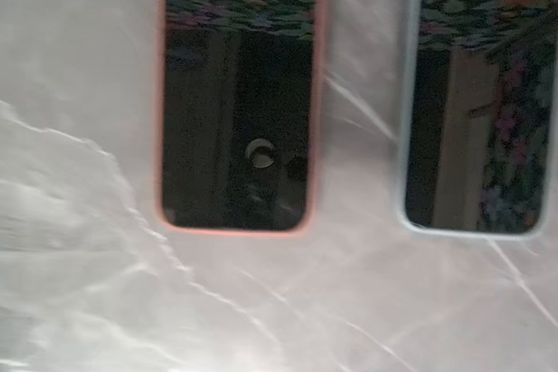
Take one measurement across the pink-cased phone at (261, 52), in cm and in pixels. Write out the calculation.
Real size ≈ 7.0 cm
Endpoints: (162, 50), (316, 54)
Size in pixels = √((316 - 162)² + (54 - 50)²) = 154 px
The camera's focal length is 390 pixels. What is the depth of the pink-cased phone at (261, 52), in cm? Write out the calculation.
Distance = focal length × real size / size in pixels = 390 × 7.0 / 154 = 17.7 cm
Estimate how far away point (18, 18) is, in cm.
18.2
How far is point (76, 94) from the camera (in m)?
0.185
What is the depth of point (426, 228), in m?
0.188
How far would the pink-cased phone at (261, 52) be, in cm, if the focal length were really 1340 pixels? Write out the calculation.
Distance = focal length × real size / size in pixels = 1340 × 7.0 / 154 = 60.9 cm
